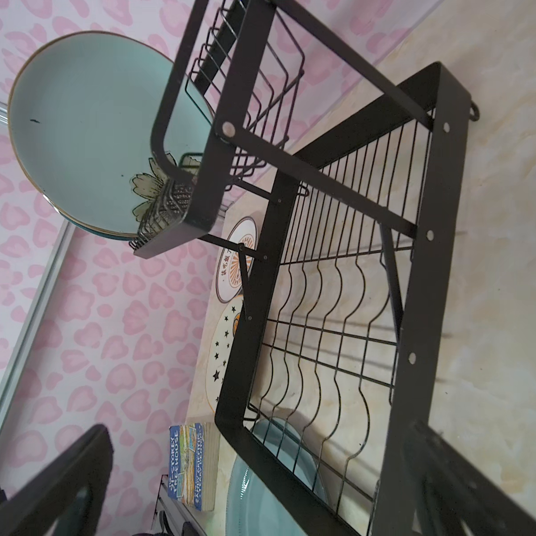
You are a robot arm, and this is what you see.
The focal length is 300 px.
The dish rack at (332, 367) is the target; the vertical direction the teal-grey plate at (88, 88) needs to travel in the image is down.
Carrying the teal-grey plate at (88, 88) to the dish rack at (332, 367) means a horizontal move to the right in the frame.
